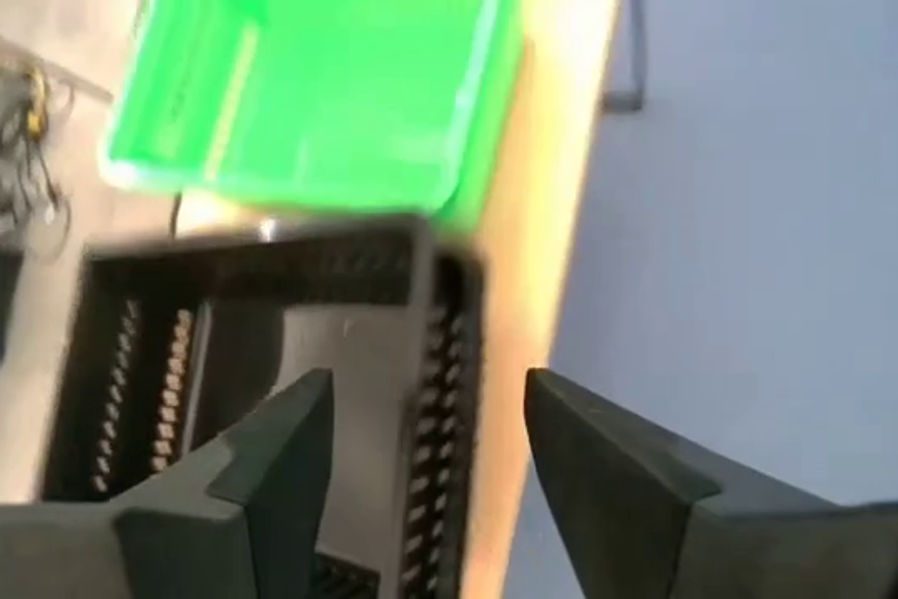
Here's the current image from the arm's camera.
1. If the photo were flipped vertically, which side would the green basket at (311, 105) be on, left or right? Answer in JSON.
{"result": "left"}
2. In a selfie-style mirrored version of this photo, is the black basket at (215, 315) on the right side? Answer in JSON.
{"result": "yes"}
